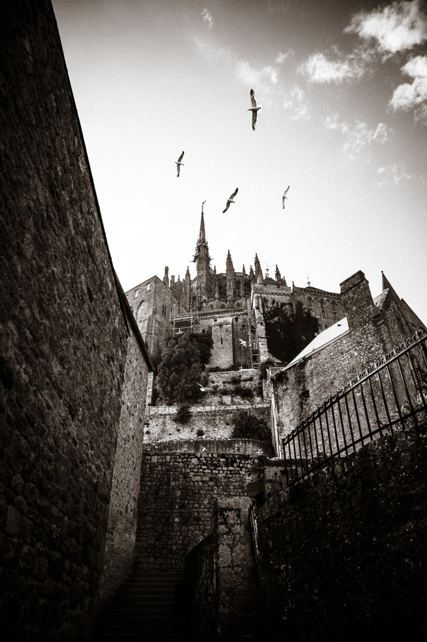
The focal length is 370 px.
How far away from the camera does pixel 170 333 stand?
49406 mm

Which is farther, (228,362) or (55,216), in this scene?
(228,362)

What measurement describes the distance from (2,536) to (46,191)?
2785mm

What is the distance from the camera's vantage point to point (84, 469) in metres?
4.18

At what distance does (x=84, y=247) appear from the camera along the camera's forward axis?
435 cm

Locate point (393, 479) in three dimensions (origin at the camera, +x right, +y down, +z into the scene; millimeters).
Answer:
(1471, 1292, 2994)

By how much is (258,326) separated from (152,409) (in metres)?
17.5

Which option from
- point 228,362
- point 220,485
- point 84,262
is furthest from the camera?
point 228,362

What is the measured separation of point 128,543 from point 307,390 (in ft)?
35.1

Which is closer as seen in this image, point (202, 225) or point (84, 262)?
point (84, 262)

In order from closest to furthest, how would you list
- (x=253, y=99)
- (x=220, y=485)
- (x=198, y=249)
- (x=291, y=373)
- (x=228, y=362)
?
(x=253, y=99) → (x=220, y=485) → (x=291, y=373) → (x=228, y=362) → (x=198, y=249)

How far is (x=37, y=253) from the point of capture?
3.16 metres

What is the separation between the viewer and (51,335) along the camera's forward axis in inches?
133

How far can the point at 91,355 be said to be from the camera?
14.9ft

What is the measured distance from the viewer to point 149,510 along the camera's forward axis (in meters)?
10.5

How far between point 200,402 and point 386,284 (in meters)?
20.4

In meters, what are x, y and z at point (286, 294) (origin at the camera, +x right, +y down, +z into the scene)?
(9.87, -3.60, 49.56)

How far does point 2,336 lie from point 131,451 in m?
8.32

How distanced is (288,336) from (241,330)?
20.6 feet

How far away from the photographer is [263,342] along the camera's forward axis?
4122 cm

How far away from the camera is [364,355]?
49.2 ft

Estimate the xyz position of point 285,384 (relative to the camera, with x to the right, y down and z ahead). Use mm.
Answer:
(3706, 3285, 18938)
